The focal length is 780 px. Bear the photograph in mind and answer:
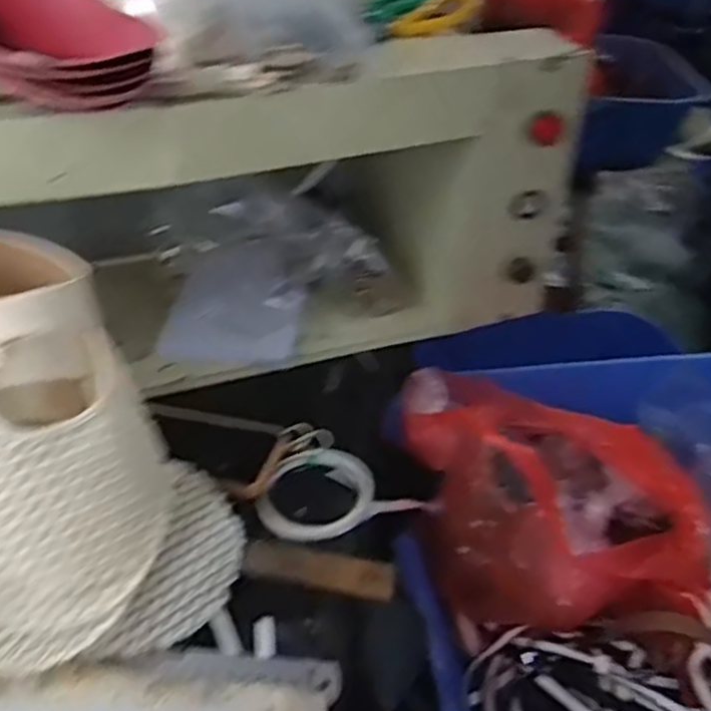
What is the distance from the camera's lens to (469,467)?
2.322ft

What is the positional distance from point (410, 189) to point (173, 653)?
47.0 cm

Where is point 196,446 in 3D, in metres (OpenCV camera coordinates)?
(-0.165, 0.095, 0.817)

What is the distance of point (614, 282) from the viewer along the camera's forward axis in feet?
6.950

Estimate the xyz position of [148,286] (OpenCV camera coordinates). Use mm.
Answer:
(-244, -82, 927)

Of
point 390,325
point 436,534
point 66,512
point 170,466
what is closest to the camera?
point 66,512

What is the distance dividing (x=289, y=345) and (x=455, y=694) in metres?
0.350

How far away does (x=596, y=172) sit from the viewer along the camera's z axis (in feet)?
5.326

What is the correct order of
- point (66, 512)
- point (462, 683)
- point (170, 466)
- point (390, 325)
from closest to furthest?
point (66, 512) < point (170, 466) < point (462, 683) < point (390, 325)

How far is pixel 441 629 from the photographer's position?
0.679 meters

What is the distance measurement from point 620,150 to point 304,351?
102.3 centimetres

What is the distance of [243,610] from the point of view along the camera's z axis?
1.749 ft

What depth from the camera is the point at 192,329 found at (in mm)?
800

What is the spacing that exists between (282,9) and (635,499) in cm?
58.2

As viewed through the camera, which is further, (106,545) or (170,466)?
(170,466)

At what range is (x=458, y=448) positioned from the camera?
0.719 m

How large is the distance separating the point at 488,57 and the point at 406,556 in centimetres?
42.9

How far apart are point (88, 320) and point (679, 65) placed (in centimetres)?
154.4

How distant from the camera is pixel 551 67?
654 millimetres

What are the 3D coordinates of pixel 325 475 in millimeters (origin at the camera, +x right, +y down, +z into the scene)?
(-25, 98, 643)

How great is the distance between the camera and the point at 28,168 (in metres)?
0.565

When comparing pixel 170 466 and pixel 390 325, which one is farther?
pixel 390 325

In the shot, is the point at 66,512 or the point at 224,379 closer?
the point at 66,512
